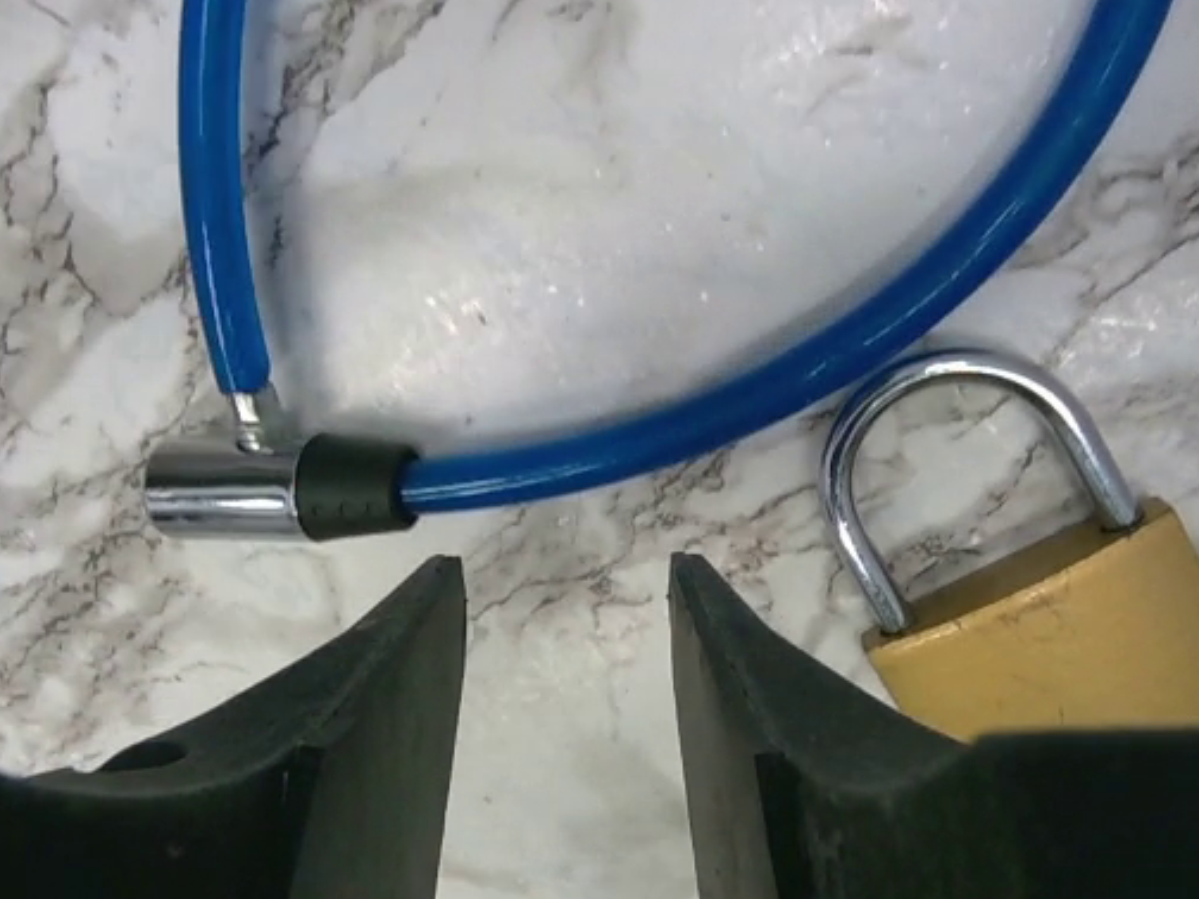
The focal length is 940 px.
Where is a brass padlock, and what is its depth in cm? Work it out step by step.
Location: (1102, 626)
Edge pixels: (872, 659), (1158, 502)
Size in the image = √((1158 - 872)² + (659 - 502)²) = 326 px
Real size ≈ 6.5 cm
Depth = focal length × real size / size in the image = 940 × 6.5 / 326 = 18.7 cm
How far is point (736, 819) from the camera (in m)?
0.078
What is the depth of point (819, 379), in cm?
18.5
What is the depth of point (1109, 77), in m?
0.163
